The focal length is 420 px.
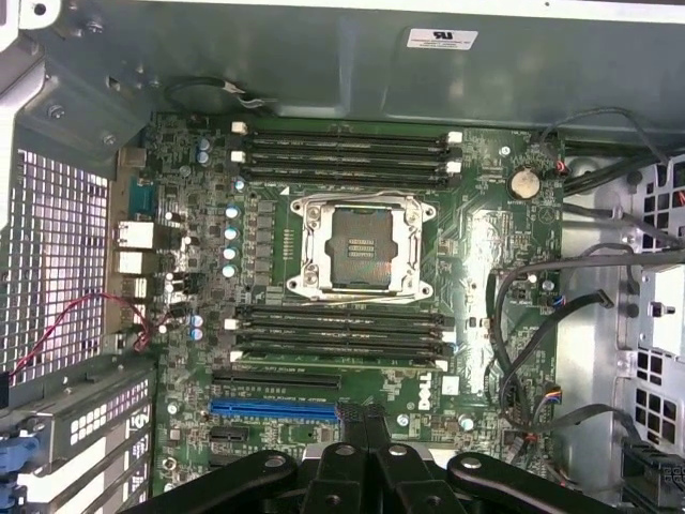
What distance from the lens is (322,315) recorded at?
1.000ft

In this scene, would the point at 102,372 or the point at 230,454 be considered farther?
the point at 230,454

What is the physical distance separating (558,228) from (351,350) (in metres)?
0.175

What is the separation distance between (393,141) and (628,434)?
0.906 ft

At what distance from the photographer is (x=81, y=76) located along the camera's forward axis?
7.72 inches

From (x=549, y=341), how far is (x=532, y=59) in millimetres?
194

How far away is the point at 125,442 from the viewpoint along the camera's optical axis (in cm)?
27.0

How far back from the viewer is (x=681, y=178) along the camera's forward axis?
0.285 meters

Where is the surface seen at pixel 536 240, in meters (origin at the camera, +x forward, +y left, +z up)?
(0.306, -0.142, 0.016)

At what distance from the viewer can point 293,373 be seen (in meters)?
0.306

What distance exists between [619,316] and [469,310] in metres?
0.121

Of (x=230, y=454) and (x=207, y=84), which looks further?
(x=230, y=454)

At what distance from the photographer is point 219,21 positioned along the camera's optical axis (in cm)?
19.1

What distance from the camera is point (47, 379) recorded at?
222 millimetres

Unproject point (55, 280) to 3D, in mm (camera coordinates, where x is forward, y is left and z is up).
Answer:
(224, 154, -10)

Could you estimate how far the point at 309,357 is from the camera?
0.305 meters

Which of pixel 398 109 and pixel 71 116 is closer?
pixel 71 116

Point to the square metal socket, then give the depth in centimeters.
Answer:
[358,243], 30.4 centimeters
